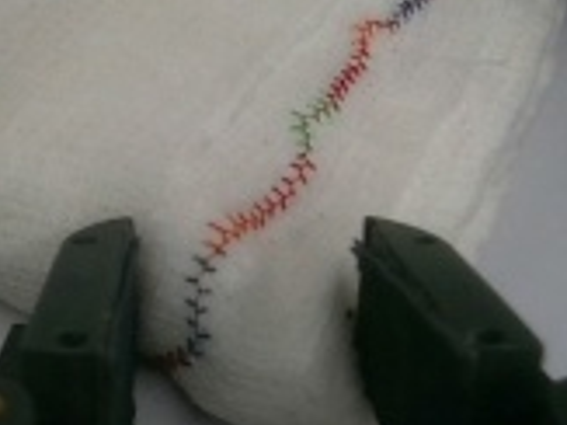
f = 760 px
how far away is the spot at (311, 381) from the camera in this shot
Answer: 0.089 m
Determine the additional camera distance of the spot at (252, 33) over the spot at (67, 130).
Answer: 0.024 m
Are the camera and the spot at (433, 165) separated by more than 0.2 m? Reply YES or NO.
Answer: NO
Does the gap between the lens and the spot at (126, 106) exceed 0.04 m? Reply YES or NO.
Answer: YES
How far is the spot at (88, 290) from where the picture was taken?
Answer: 0.075 m
Work out how far the spot at (436, 256) is from the camera's viewpoint.
Answer: 0.089 m
Please compute the straight-line distance between the spot at (433, 165) and the spot at (67, 130).
Answer: 0.056 m
